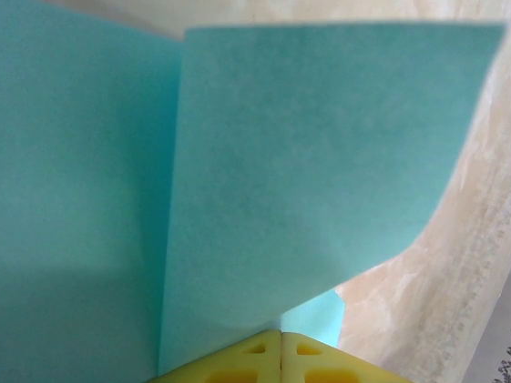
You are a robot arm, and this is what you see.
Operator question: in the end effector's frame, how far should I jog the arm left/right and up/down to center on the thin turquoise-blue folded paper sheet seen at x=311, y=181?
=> right by 0.7 centimeters; up by 4.5 centimeters
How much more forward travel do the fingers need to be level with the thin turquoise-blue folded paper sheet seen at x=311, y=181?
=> about 0.6 centimeters
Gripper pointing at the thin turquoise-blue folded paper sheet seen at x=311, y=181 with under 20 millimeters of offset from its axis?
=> no
